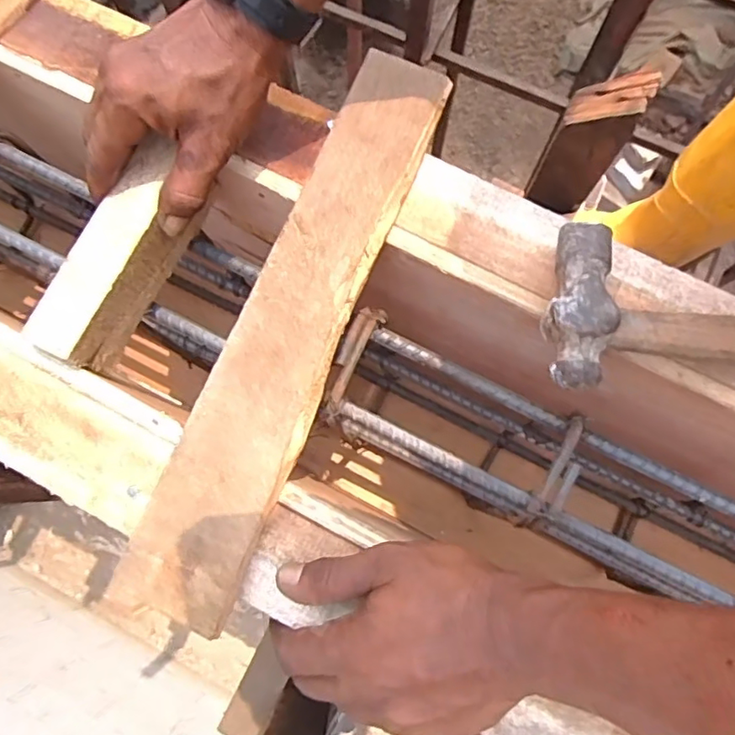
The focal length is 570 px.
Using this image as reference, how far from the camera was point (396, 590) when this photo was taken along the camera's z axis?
0.918 feet

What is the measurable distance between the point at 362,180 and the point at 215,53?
0.104 metres

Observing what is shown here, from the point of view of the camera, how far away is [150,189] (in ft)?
1.143

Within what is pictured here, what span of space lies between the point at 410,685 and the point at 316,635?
0.053m

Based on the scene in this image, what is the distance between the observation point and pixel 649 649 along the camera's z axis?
20.5 cm

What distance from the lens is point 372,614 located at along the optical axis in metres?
0.282

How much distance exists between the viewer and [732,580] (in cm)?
57.1

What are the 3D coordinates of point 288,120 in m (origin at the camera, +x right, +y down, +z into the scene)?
(-0.052, -0.163, 0.376)

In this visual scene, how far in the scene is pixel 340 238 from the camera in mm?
339

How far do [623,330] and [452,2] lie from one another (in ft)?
6.764

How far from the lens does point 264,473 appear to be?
1.016 feet

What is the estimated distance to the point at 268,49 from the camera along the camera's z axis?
0.303 m

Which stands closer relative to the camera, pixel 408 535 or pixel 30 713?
pixel 408 535

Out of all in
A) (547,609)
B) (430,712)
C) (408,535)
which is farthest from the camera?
(408,535)

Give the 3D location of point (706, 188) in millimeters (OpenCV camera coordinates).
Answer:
(300, -158, 504)

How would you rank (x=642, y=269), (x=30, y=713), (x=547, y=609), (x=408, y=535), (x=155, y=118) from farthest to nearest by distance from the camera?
(x=30, y=713) > (x=408, y=535) > (x=642, y=269) > (x=155, y=118) > (x=547, y=609)

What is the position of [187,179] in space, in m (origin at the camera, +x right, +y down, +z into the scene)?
(-0.104, -0.109, 0.330)

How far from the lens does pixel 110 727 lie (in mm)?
2173

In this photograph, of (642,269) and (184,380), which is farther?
(184,380)

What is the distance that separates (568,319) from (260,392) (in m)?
0.175

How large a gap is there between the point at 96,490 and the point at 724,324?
373mm

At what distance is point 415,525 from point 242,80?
0.448 meters

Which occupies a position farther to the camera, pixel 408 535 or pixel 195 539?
pixel 408 535
